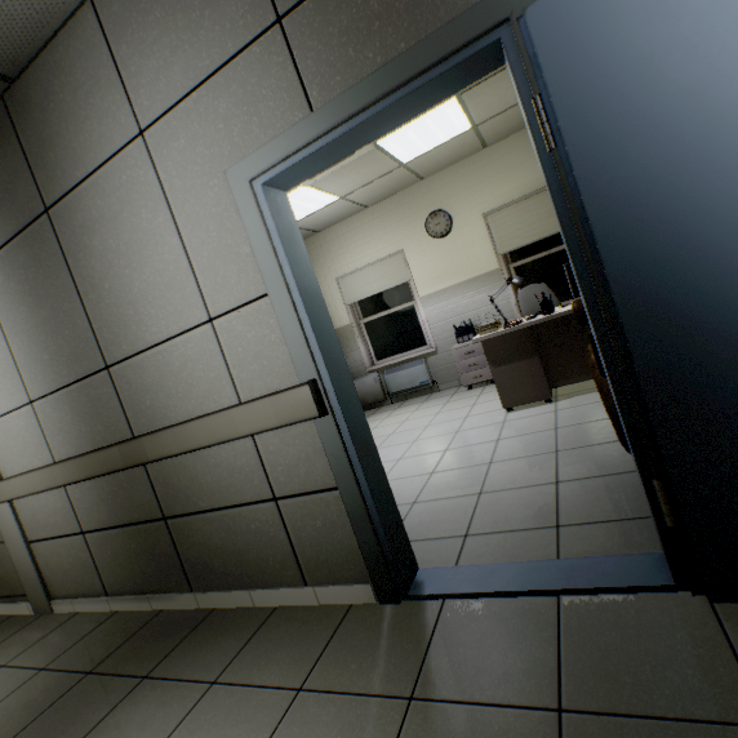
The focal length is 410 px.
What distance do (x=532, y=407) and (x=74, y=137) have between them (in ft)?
13.9

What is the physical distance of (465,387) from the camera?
653 cm

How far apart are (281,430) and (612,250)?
5.33 ft

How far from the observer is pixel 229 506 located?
239 cm

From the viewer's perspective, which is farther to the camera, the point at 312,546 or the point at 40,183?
the point at 40,183

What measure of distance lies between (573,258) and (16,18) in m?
2.85

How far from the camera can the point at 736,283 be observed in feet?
3.79

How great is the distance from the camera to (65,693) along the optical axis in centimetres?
228

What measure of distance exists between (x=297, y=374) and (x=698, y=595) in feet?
5.81

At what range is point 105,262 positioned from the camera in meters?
2.39

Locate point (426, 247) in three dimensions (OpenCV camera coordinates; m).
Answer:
(0.93, -1.97, 6.57)

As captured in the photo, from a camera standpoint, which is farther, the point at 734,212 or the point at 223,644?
the point at 223,644

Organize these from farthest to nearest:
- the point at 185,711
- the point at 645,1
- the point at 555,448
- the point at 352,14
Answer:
1. the point at 555,448
2. the point at 185,711
3. the point at 352,14
4. the point at 645,1

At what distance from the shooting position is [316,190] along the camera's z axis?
5.36m

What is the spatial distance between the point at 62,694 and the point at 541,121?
3488mm

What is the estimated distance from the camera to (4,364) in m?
3.03

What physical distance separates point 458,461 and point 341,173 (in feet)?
12.3

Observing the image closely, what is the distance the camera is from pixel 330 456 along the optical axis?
6.52 ft

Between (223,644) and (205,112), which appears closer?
(205,112)

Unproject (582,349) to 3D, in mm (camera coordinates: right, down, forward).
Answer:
(2099, -200, 4000)

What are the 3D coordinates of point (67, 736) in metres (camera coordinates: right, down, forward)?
(-1.36, 1.65, 1.95)

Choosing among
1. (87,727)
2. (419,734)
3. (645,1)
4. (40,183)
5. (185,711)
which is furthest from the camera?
(40,183)

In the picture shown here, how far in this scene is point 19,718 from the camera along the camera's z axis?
7.25ft
